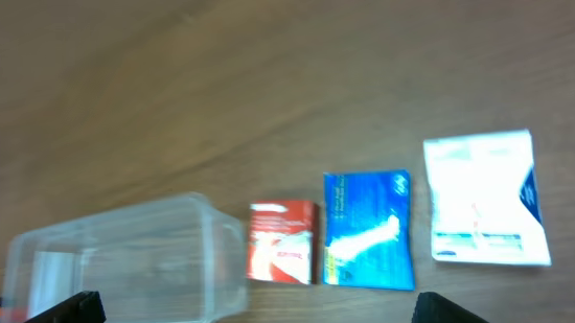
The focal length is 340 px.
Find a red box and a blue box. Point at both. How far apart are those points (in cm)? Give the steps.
Red box: pixel (282, 229), depth ≈ 36.6 cm
Blue box: pixel (366, 257), depth ≈ 31.9 cm
Difference in the image plane ≈ 7.8 cm
Depth difference = 36.6 - 31.9 = 4.7 cm
Total distance = √(difference in the image plane² + depth difference²) = √(7.8² + 4.7²) = 9.1 cm
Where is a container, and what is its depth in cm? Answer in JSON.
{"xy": [155, 252], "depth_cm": 47.2}
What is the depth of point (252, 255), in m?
0.372
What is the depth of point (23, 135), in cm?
70.8
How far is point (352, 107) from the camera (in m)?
0.395
